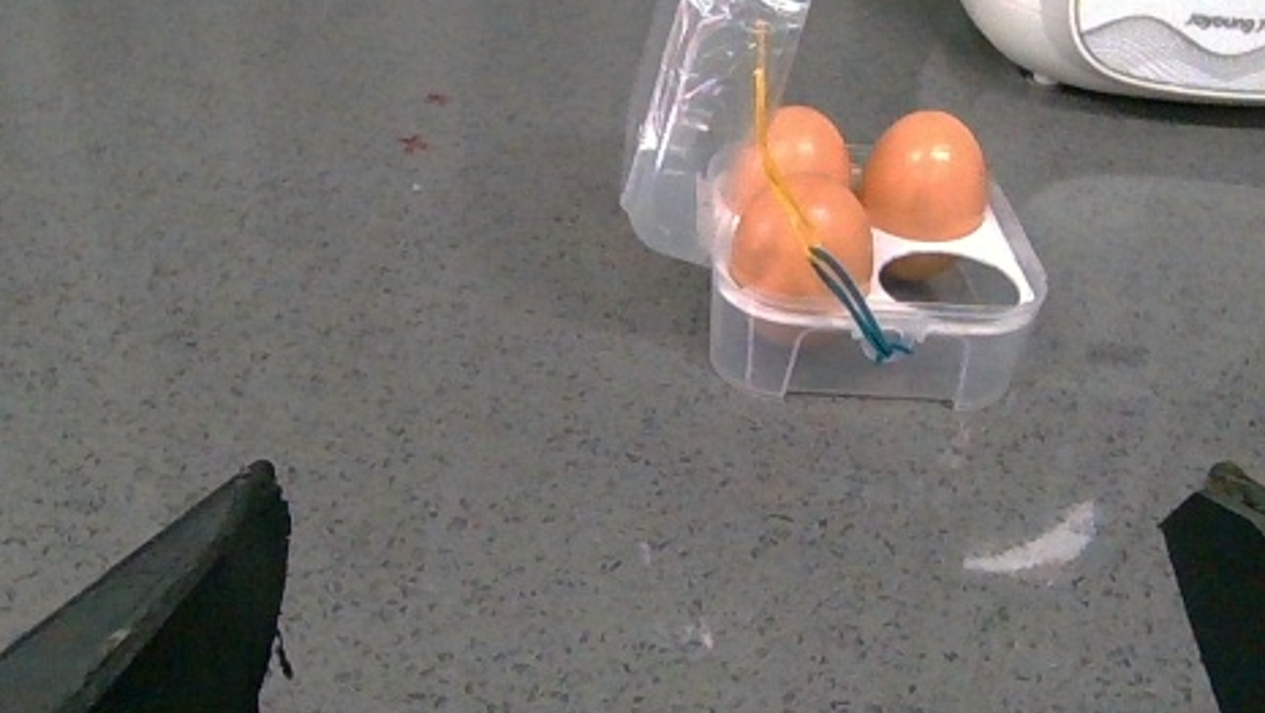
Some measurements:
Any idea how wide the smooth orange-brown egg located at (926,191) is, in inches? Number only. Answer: 1.6
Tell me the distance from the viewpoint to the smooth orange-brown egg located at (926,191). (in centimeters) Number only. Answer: 34.8
